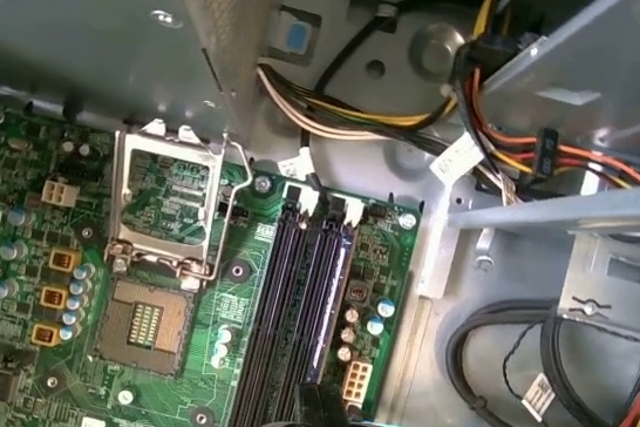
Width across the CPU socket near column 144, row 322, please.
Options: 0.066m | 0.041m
0.041m
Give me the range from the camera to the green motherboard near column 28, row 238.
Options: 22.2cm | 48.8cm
22.2cm
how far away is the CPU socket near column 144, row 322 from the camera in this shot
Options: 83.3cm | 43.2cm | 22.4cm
22.4cm
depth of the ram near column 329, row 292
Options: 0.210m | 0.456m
0.210m
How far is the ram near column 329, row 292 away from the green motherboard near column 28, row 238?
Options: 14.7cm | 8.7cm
14.7cm
